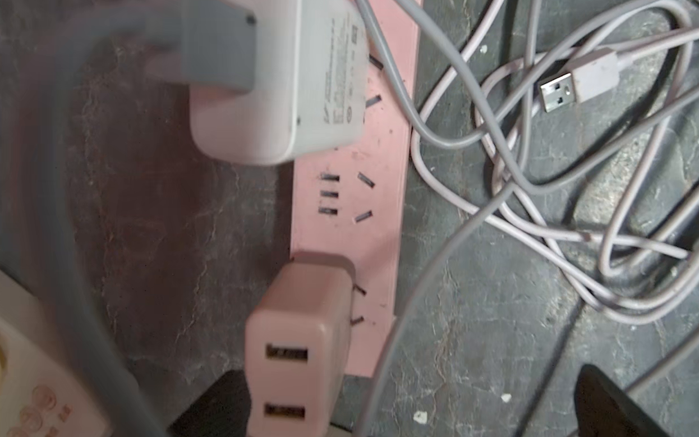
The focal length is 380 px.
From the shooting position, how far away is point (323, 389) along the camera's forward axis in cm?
12.0

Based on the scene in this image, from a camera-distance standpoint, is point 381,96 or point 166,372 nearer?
point 381,96

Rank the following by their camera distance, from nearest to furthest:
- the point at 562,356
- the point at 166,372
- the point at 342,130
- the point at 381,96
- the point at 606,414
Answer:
the point at 606,414 < the point at 342,130 < the point at 381,96 < the point at 562,356 < the point at 166,372

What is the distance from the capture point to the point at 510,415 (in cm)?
18.7

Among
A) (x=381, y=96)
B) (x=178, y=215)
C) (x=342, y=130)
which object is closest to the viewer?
(x=342, y=130)

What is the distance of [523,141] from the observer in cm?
15.1

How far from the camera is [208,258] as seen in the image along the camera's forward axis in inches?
8.07

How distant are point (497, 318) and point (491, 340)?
11 mm

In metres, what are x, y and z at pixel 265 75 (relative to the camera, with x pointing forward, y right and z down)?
(0.085, -0.018, -0.030)

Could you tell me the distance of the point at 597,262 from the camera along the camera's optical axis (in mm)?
160

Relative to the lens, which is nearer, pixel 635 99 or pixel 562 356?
pixel 635 99

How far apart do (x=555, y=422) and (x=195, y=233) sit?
0.197m

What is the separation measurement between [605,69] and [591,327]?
4.33 inches

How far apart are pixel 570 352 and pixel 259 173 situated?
0.167 metres

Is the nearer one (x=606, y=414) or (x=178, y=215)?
(x=606, y=414)

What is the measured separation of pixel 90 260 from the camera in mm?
221

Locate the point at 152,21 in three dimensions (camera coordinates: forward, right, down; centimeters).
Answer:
(6.3, -3.1, -3.0)

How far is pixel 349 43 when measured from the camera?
112mm

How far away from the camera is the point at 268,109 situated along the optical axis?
87 millimetres

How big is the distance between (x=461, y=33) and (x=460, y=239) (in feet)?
0.278

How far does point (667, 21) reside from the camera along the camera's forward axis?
129 millimetres

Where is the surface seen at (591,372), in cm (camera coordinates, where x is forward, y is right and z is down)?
(8.6, 5.7, 3.4)

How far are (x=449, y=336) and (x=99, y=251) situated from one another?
18.1 centimetres
